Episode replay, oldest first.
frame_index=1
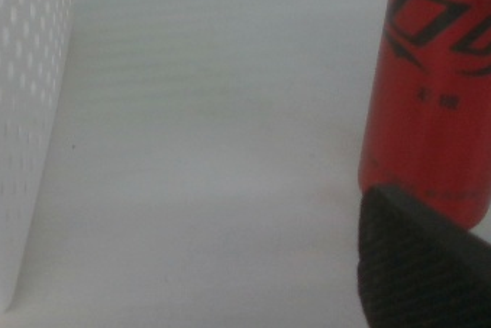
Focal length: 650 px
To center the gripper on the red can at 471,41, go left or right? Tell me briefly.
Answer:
Easy: right.
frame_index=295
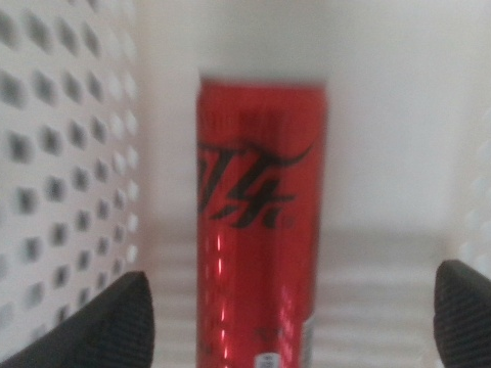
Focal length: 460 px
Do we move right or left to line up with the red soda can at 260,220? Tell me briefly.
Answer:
Easy: left.
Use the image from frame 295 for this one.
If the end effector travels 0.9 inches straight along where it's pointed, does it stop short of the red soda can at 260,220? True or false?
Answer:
True.
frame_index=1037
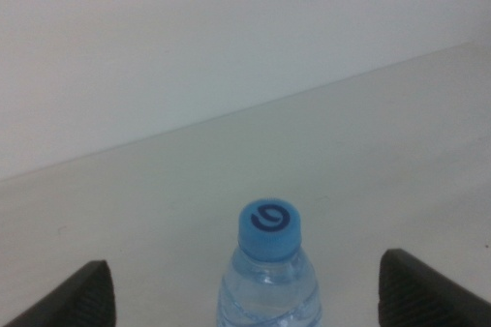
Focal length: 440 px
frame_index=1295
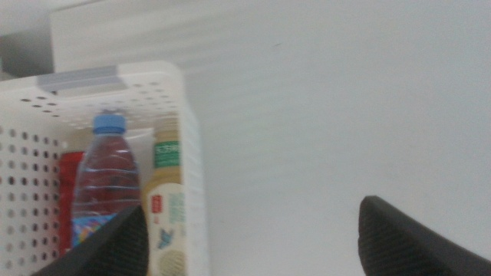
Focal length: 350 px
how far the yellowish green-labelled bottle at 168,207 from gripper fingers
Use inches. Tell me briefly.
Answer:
10.3 inches, roughly.
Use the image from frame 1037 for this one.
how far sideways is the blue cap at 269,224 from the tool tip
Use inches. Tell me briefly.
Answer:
0.4 inches to the right, more or less.
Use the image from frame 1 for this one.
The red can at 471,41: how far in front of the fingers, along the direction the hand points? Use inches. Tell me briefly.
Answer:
The red can at 471,41: 4.2 inches.
